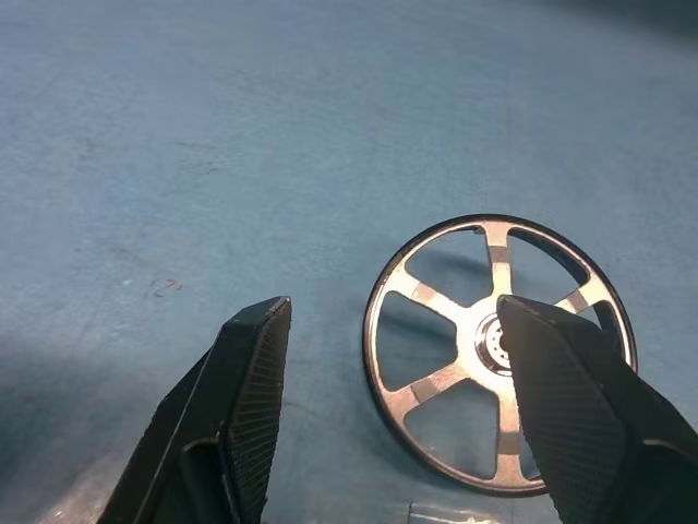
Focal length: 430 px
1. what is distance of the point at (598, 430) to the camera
Somewhere near 2.6 inches.
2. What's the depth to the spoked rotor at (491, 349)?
The camera is 5.2 inches from the spoked rotor at (491, 349).
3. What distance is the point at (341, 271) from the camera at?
Somewhere near 6.7 inches.
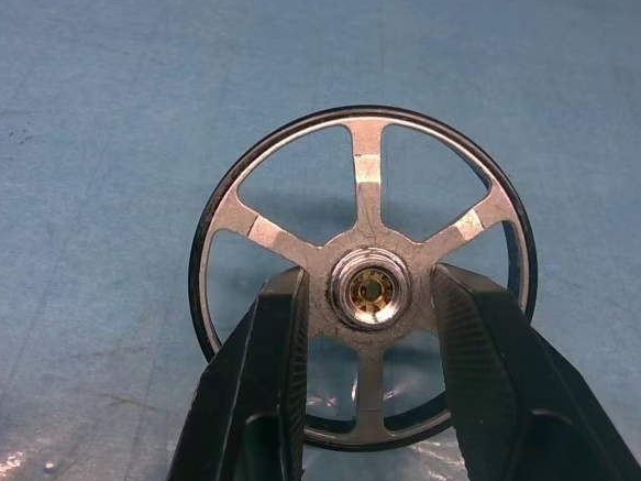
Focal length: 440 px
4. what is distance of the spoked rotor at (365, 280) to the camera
Somewhere near 3.8 inches.
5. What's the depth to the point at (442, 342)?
The camera is 3.5 inches from the point at (442, 342).
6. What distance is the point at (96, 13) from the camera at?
Somewhere near 7.6 inches.
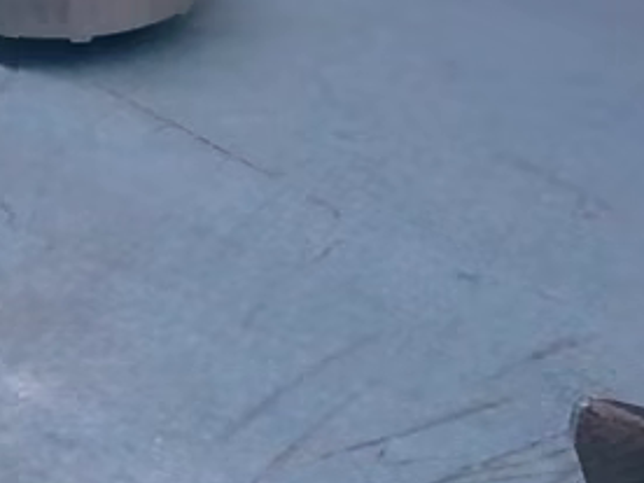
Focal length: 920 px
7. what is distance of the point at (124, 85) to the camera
Somewhere near 10.4 inches.
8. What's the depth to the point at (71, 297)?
The camera is 7.4 inches from the point at (71, 297).
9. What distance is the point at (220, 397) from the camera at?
Somewhere near 6.8 inches.
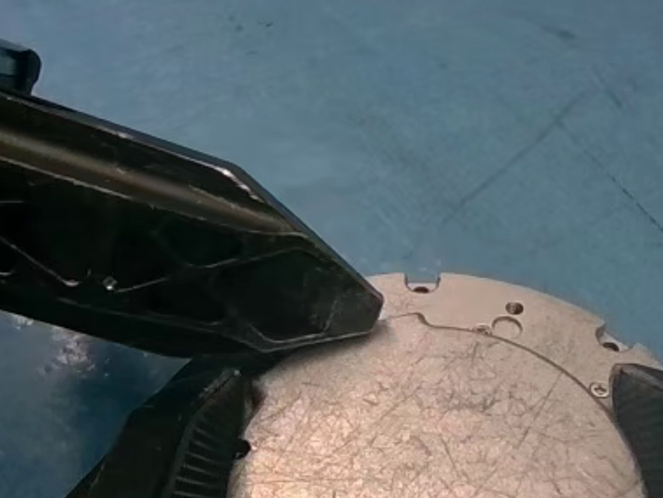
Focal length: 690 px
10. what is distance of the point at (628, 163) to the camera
Somewhere near 7.9 inches.
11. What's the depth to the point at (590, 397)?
The camera is 3.7 inches from the point at (590, 397).
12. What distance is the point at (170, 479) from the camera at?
Somewhere near 2.7 inches.
